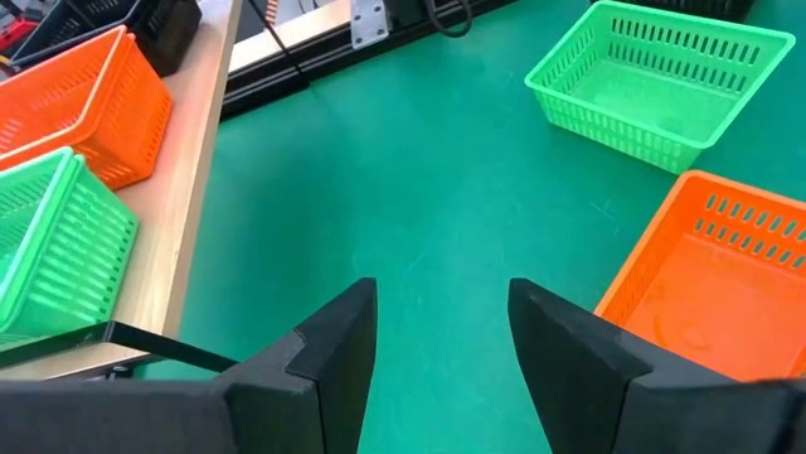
Is the orange basket at (707, 294) on the right-hand or left-hand side of the black basket at (160, 20) in this picture? right
Down or up: in the picture, where is the black basket at (160, 20) compared with the orange basket at (707, 294)? up
